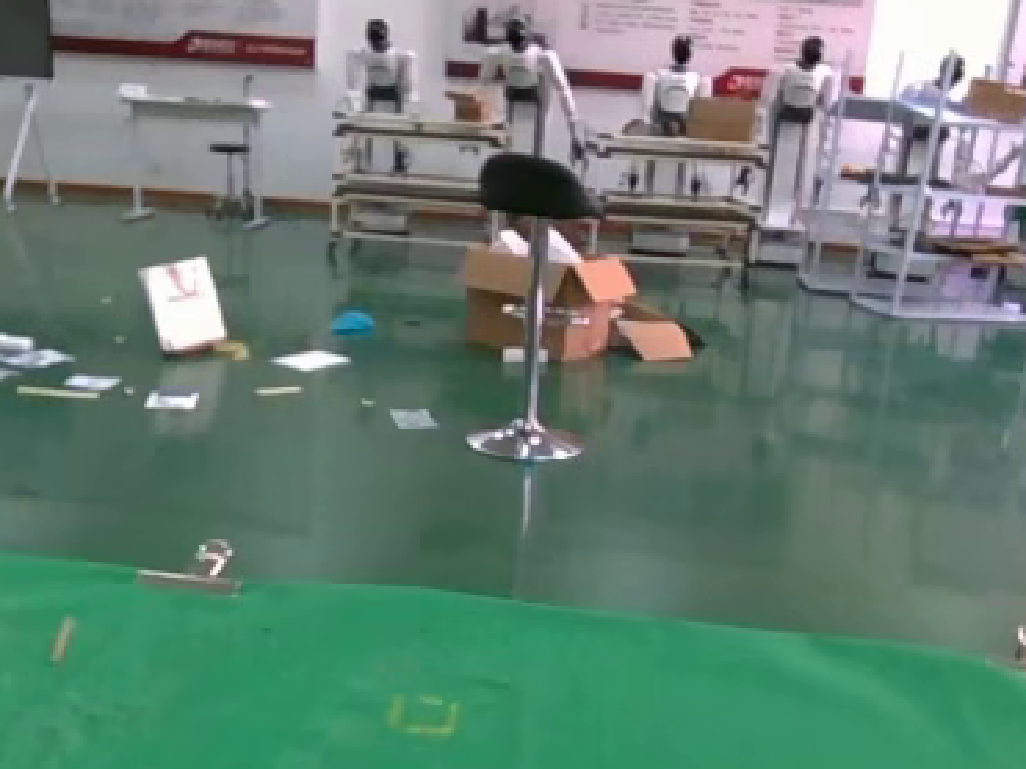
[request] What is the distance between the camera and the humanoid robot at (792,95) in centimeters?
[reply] 494.9 cm
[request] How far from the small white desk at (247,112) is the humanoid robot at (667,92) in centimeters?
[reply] 205.7 cm
